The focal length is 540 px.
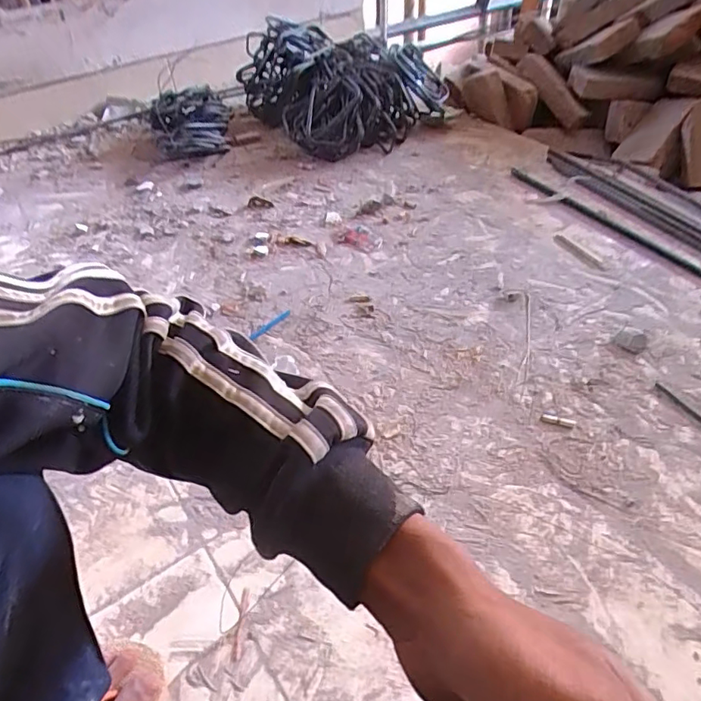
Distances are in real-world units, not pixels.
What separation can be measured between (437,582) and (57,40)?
4.309 ft

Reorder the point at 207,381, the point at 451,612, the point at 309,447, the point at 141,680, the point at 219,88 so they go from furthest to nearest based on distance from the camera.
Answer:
the point at 219,88 → the point at 141,680 → the point at 207,381 → the point at 309,447 → the point at 451,612

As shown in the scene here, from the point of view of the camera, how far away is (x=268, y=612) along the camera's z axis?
0.512 m

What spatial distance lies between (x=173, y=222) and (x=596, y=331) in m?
0.726

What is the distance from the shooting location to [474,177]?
1081 mm

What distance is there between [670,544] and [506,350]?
0.301 metres

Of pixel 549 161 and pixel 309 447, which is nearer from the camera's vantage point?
pixel 309 447

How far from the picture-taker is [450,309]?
807 mm

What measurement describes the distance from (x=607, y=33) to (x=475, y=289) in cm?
69.9

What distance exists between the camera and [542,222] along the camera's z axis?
37.30 inches

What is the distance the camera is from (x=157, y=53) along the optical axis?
1150 mm

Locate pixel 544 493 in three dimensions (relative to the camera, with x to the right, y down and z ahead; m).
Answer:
(0.211, 0.155, 0.581)

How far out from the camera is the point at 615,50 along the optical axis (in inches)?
44.39

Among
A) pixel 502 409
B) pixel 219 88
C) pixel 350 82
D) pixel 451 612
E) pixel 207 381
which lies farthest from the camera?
pixel 219 88

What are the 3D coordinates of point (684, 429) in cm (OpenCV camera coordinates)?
(38.9, 9.2, 62.3)

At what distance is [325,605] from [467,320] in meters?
0.442

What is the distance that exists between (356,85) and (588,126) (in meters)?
0.556

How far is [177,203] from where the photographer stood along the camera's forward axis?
39.97 inches

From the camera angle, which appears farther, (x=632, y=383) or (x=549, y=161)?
(x=549, y=161)

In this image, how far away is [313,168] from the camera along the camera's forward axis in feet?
3.566

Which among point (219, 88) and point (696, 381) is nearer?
point (696, 381)

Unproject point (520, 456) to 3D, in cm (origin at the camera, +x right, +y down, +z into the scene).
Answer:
(19.6, 12.2, 61.8)

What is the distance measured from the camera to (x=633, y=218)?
2.970 feet
